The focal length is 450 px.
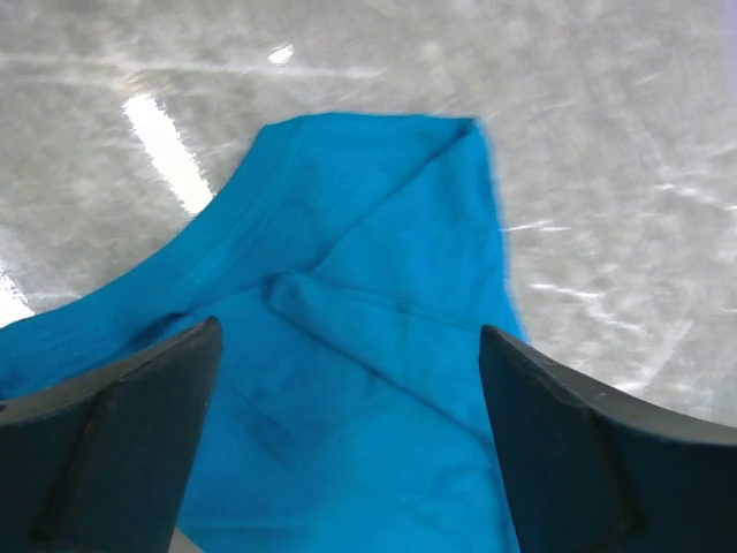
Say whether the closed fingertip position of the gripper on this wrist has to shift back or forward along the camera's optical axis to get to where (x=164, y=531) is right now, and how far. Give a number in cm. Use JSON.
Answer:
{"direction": "back", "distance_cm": 4.0}

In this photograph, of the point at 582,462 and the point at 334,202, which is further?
the point at 334,202

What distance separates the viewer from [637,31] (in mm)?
367

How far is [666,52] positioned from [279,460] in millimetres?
450

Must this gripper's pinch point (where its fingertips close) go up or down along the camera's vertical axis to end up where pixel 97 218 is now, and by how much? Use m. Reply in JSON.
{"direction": "up", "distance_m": 0.045}

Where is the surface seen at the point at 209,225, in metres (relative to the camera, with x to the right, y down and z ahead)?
(-0.076, -0.026, 0.215)

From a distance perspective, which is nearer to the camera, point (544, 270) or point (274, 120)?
point (274, 120)

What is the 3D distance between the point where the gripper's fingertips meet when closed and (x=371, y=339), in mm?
115

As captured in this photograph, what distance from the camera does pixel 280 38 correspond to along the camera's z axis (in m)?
0.23

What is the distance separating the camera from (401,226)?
0.887 feet

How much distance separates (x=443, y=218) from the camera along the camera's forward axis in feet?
0.94

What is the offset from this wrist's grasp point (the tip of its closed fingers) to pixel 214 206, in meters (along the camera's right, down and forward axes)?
(-0.067, -0.053, 0.067)

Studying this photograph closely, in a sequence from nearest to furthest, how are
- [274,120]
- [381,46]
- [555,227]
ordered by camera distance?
[274,120] → [381,46] → [555,227]

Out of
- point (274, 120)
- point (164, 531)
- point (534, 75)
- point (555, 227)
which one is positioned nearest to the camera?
point (164, 531)

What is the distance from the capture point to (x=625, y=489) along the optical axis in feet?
0.21

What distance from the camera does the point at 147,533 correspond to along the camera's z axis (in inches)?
4.00

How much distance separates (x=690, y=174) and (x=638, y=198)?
0.09 m

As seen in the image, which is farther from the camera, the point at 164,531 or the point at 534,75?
the point at 534,75

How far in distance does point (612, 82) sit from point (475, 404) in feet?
0.91

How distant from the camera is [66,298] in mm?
195

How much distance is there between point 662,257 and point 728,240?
12.1 cm

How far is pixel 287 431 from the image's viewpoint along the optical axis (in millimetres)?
243

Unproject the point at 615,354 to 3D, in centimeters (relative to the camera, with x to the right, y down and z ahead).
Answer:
(21.5, 6.5, 38.7)

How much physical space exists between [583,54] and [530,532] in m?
0.35

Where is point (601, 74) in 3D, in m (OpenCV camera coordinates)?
(0.184, -0.161, 0.350)

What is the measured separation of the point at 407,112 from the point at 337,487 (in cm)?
22.5

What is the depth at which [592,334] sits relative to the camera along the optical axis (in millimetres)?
369
